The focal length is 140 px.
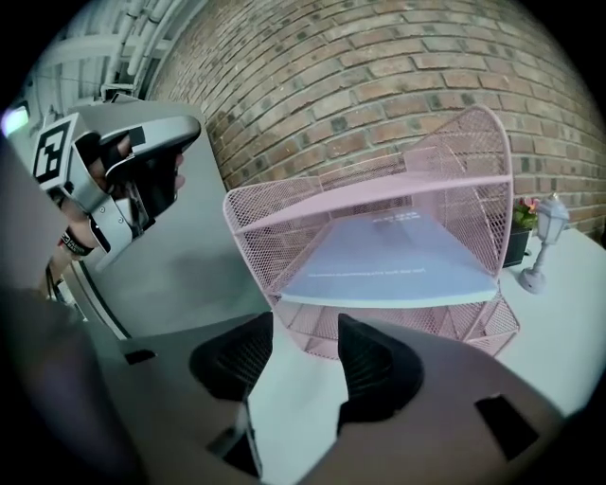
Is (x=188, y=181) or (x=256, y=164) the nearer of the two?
(x=188, y=181)

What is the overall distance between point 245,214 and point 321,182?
303mm

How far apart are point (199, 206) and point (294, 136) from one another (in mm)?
363

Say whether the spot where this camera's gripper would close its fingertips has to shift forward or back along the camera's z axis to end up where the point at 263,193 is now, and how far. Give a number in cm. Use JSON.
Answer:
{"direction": "forward", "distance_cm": 8.6}

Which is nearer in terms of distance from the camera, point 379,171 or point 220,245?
point 379,171

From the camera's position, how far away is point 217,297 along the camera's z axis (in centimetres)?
41.3

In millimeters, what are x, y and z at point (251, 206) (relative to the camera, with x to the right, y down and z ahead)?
(-68, -47, 171)

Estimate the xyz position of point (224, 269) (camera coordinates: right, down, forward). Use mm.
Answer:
(-279, 91, 453)

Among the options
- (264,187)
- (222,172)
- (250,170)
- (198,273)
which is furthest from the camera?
(222,172)

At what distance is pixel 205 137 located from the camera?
1.292 feet

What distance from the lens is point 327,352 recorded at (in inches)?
8.49

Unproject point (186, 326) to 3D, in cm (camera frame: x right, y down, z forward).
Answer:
(-34.3, 23.9, 30.5)

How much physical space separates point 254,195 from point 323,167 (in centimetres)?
28.1

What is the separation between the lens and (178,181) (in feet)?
0.432

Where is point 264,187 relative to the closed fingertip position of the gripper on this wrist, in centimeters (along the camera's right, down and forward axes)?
(-5.2, -13.5, 8.9)

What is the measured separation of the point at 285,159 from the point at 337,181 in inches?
7.07

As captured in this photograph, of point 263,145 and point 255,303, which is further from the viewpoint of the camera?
point 255,303

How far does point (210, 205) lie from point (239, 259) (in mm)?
219

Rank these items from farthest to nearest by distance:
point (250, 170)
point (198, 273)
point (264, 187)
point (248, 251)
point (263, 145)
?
point (250, 170) > point (263, 145) > point (198, 273) > point (264, 187) > point (248, 251)

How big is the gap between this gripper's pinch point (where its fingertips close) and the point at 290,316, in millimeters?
109

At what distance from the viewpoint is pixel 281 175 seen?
1.447 feet

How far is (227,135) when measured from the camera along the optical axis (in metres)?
0.444

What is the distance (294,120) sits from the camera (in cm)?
34.2

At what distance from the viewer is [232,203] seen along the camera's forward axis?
0.146 m

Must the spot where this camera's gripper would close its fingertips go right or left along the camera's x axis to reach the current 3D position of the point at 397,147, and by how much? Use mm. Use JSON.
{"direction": "right", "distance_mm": 234}

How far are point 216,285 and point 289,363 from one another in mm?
335

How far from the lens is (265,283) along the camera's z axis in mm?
174
